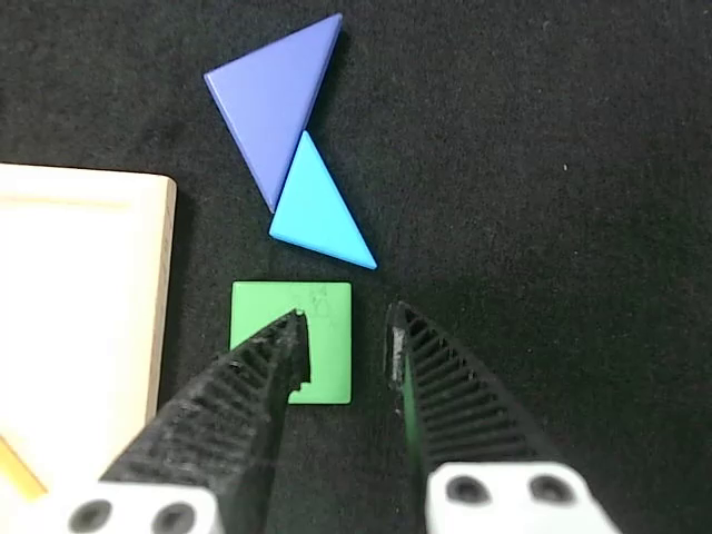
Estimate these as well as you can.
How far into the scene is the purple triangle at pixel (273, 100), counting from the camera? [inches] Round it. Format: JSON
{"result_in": 6}
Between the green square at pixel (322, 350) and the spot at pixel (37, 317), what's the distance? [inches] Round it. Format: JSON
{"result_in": 3}
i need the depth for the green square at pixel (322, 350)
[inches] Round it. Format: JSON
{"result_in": 6}
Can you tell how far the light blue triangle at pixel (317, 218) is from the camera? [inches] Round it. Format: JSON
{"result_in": 6}
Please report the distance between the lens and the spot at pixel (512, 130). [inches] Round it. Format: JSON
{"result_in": 7}
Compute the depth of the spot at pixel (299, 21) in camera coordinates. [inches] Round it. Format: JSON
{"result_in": 7}
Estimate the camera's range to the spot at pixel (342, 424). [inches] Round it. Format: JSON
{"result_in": 6}
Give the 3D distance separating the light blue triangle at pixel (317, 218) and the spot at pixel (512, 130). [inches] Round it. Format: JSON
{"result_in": 3}
